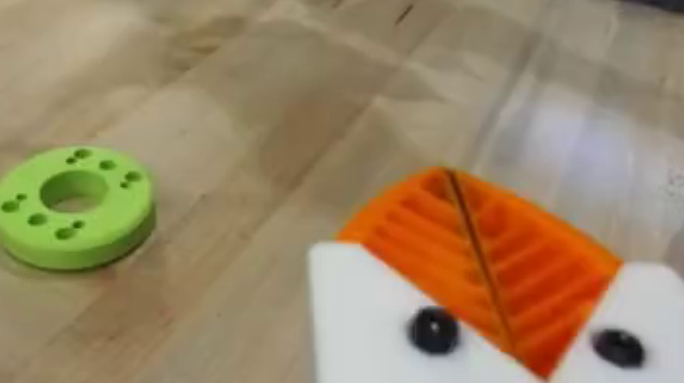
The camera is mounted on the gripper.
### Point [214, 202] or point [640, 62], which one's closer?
It looks like point [214, 202] is nearer.

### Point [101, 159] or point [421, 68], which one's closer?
It looks like point [101, 159] is nearer.

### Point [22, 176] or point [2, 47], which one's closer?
It looks like point [22, 176] is nearer.

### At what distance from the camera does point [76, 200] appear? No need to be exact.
Point [76, 200] sits about 406 millimeters away.

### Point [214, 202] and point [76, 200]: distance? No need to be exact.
81 millimeters

